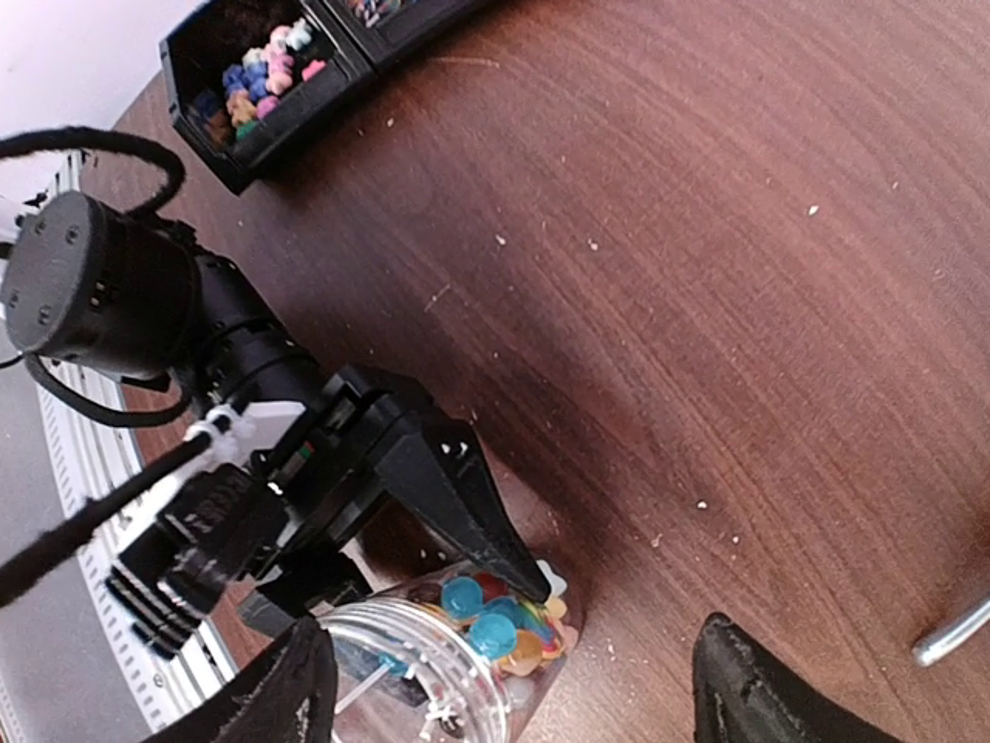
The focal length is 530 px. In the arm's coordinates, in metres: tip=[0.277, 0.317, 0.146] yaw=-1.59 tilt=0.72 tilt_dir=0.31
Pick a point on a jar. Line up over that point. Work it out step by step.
Jar: pixel (449, 657)
Going straight down, the gripper lands at: (596, 567)
Offset right in the image: about -0.032 m
Offset up in the image: about -0.017 m
Image right, in the arm's axes = (cos(yaw), sin(yaw)) = (cos(-1.59), sin(-1.59)) = (-0.019, -1.000)
Image up, in the arm's axes = (-sin(yaw), cos(yaw)) = (1.000, -0.019)
Move = offset right * image right + offset up * image up = -0.032 * (-0.019, -1.000) + (-0.017) * (1.000, -0.019) = (-0.016, 0.032) m
New position = tip + move = (0.277, 0.317) + (-0.016, 0.032) = (0.261, 0.349) m
Distance to move = sqrt((-0.016)^2 + 0.032^2) = 0.036 m
Lined up to begin with (within 0.02 m)? 0.036 >= 0.02, so no
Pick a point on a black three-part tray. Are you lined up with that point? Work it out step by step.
Black three-part tray: pixel (359, 53)
Going straight down, the gripper lands at: (596, 567)
Offset right in the image: about -0.112 m
Offset up in the image: about 0.285 m
Image right, in the arm's axes = (cos(yaw), sin(yaw)) = (cos(-1.59), sin(-1.59)) = (-0.019, -1.000)
Image up, in the arm's axes = (-sin(yaw), cos(yaw)) = (1.000, -0.019)
Move = offset right * image right + offset up * image up = -0.112 * (-0.019, -1.000) + 0.285 * (1.000, -0.019) = (0.287, 0.107) m
New position = tip + move = (0.277, 0.317) + (0.287, 0.107) = (0.564, 0.424) m
Distance to move = sqrt(0.287^2 + 0.107^2) = 0.306 m
Lined up (within 0.02 m)? 0.306 >= 0.02, so no
